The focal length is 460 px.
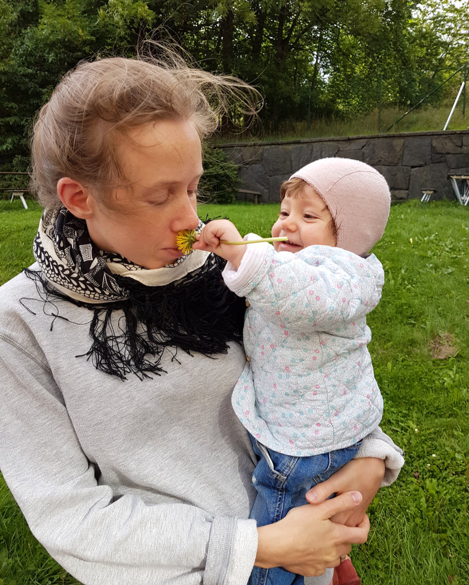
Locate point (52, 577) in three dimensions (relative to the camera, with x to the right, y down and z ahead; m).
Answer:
(-0.75, 1.18, 1.90)

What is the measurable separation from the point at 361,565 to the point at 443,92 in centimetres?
1395

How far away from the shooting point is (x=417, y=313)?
3.99 m

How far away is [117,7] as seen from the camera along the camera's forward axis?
483 inches

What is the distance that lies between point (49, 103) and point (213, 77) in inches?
19.8

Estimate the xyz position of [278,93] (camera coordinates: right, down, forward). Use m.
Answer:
(1.41, -6.38, 14.72)

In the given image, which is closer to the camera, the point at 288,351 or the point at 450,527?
the point at 288,351

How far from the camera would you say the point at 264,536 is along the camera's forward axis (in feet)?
3.73

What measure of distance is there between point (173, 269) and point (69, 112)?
477 mm

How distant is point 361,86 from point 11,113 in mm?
10617

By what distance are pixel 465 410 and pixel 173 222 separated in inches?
106

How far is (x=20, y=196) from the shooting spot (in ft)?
36.1

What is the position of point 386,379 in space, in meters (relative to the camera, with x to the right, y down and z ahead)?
(1.11, 0.64, 3.35)

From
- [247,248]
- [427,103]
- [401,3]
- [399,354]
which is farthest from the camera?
[401,3]

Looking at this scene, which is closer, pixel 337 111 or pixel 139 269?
pixel 139 269

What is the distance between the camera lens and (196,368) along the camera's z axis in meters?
1.26

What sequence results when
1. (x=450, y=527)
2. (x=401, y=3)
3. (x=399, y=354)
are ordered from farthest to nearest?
(x=401, y=3), (x=399, y=354), (x=450, y=527)

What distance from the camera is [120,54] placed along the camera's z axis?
1806 mm

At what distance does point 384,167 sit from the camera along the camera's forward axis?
1123 cm

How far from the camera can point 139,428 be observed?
45.3 inches

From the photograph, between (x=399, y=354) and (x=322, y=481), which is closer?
(x=322, y=481)

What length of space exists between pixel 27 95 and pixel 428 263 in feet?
43.0

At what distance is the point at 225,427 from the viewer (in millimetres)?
1326
